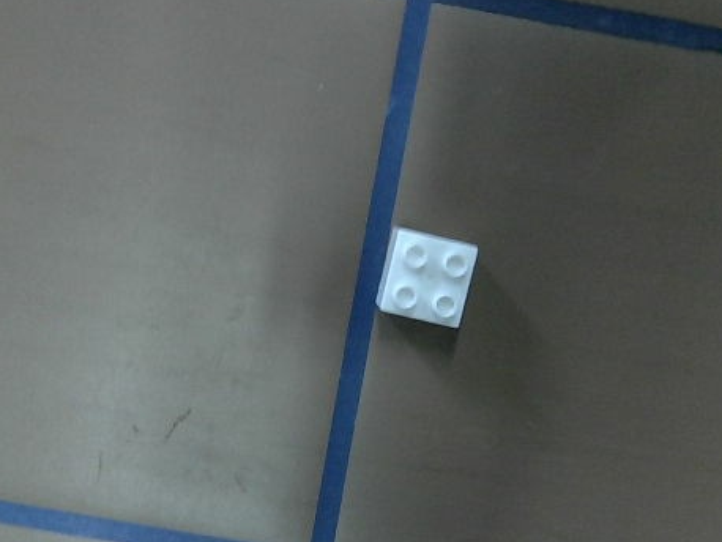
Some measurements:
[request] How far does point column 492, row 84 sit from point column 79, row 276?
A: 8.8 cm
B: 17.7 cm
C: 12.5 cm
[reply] B
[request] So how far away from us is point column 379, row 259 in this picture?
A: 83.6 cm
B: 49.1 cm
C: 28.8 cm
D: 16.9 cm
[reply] C
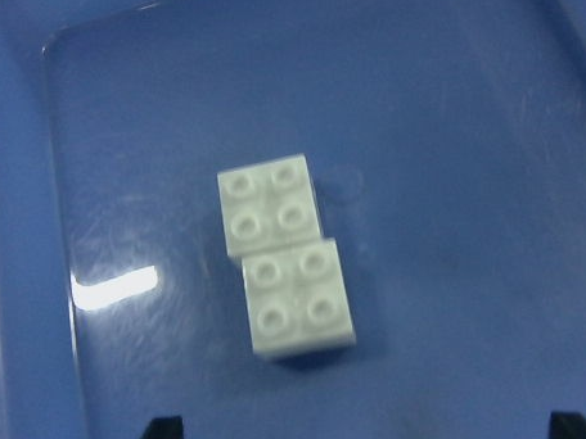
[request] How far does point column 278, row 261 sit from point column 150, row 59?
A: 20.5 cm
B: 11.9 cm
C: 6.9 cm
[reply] B
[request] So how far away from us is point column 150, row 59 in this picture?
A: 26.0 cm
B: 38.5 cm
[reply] A
